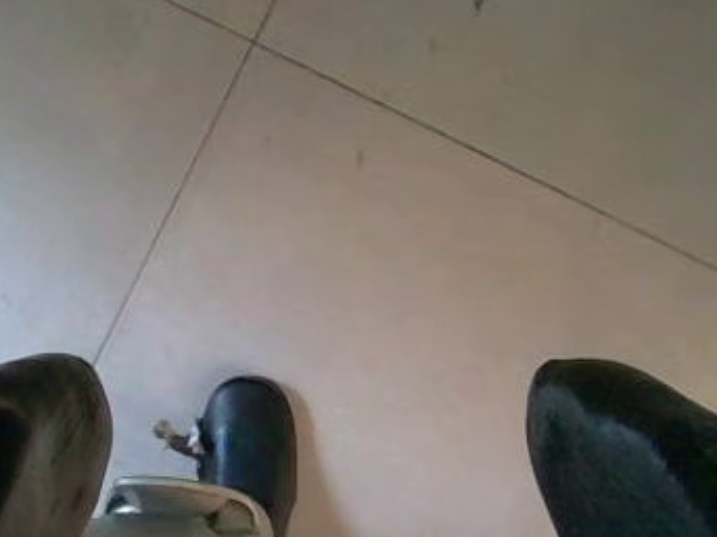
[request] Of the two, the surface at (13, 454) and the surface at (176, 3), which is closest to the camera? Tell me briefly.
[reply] Closer: the surface at (13, 454)
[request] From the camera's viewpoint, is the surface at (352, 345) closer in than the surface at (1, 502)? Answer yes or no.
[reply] no
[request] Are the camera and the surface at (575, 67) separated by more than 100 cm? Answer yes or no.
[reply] no
